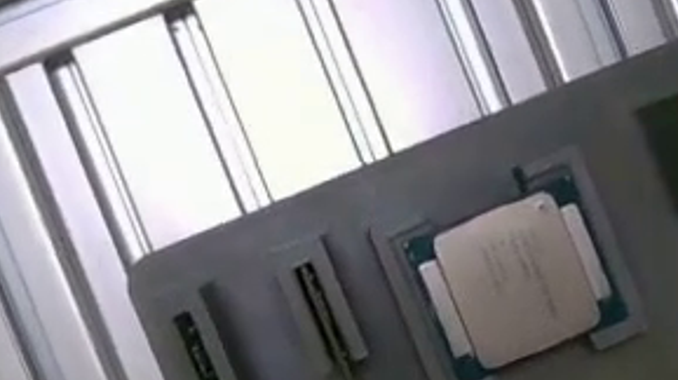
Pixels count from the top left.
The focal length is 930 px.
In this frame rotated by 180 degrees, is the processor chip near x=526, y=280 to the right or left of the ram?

left

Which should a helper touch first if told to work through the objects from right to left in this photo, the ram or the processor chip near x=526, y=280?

the processor chip

